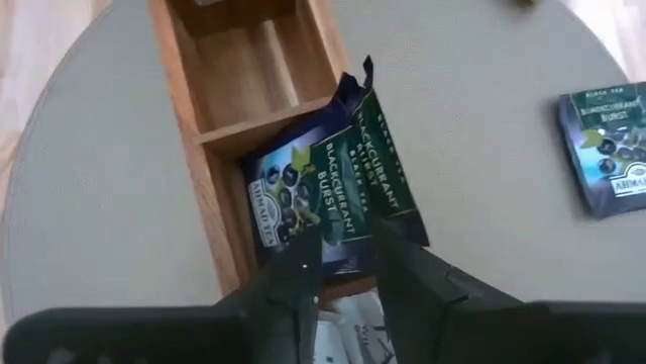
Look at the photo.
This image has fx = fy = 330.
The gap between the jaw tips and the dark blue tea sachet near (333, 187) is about 26 millimeters.
